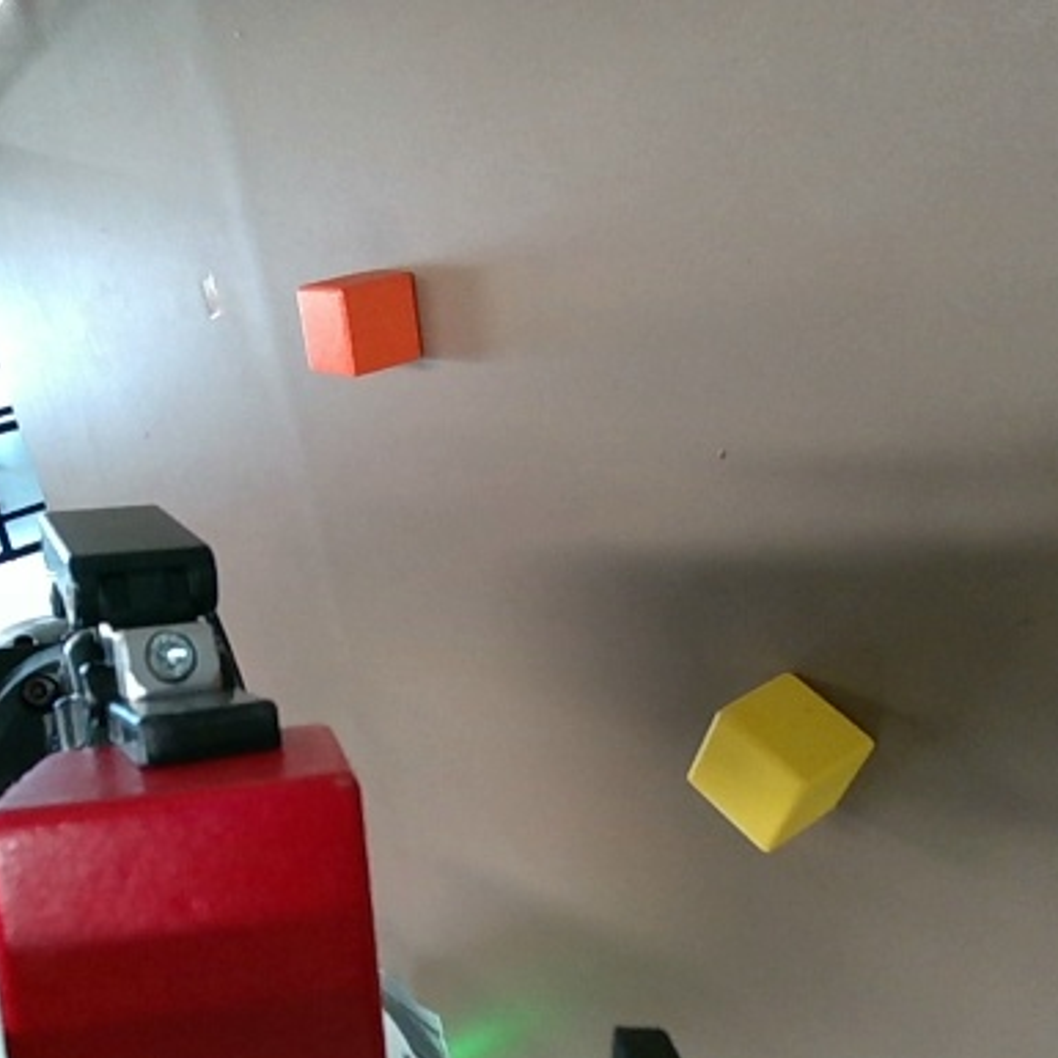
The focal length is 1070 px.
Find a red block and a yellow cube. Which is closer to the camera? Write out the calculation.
Red block: at (182, 913), depth ≈ 13.7 cm
Yellow cube: at (779, 757), depth ≈ 42.7 cm
Comparison: 13.7 < 42.7
Closer: red block
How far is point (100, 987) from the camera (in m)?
0.14
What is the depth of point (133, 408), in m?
1.02
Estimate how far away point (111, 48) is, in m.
0.79
